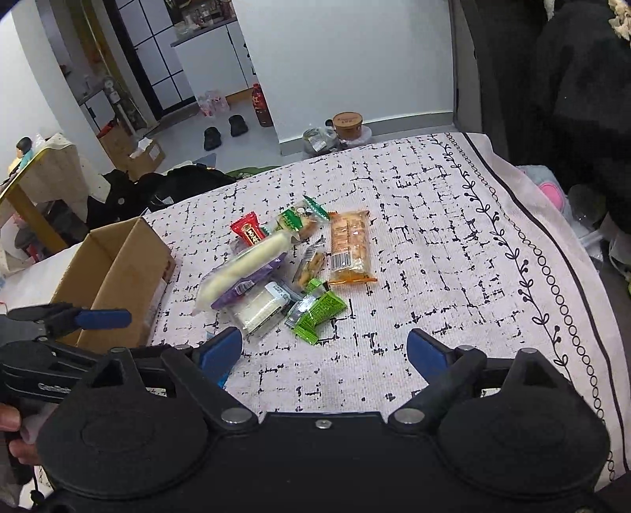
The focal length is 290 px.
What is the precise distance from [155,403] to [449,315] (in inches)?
9.71

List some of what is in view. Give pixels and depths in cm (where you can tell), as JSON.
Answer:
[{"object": "cardboard box", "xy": [118, 268], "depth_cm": 29.7}, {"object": "long white roll", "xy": [248, 264], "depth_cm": 30.1}, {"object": "covered table", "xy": [43, 177]}, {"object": "orange biscuit pack", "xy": [349, 246], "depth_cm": 31.6}, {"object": "green packet", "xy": [317, 315], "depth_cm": 27.7}]

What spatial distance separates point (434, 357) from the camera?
0.103 m

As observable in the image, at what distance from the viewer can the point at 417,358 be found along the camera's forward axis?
11.7 centimetres

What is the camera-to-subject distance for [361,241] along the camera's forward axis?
1.040 ft

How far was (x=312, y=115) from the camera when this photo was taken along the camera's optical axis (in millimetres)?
1309

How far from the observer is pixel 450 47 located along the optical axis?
1.029m

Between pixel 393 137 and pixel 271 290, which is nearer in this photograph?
pixel 271 290

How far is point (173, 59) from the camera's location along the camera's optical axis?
2.204m

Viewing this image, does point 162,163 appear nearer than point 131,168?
No

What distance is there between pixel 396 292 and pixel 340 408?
0.410ft

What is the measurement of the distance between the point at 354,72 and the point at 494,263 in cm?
122.5

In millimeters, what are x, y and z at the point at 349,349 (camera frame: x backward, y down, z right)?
(-271, 85, 24)

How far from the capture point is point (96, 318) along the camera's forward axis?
20.5 centimetres

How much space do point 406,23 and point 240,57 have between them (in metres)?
1.591

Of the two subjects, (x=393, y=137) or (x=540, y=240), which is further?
(x=393, y=137)

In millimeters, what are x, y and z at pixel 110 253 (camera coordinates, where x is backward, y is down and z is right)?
(-412, -10, -369)

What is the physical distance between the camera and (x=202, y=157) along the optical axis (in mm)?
1676
